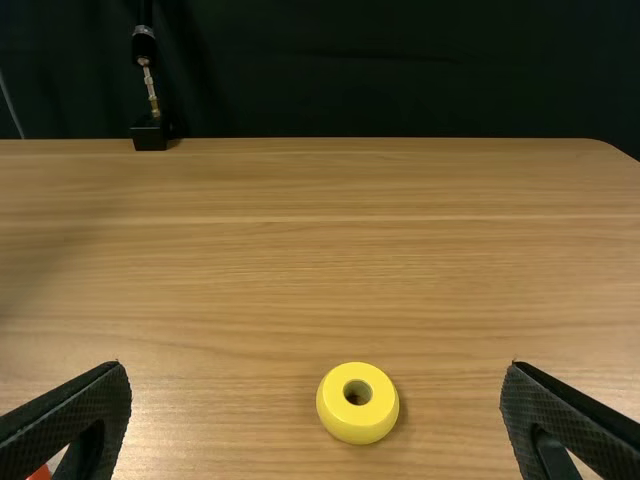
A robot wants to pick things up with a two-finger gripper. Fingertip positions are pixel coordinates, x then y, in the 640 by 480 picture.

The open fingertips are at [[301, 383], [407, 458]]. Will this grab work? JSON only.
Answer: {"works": true}

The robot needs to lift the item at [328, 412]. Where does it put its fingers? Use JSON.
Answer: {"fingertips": [[299, 400], [415, 421]]}

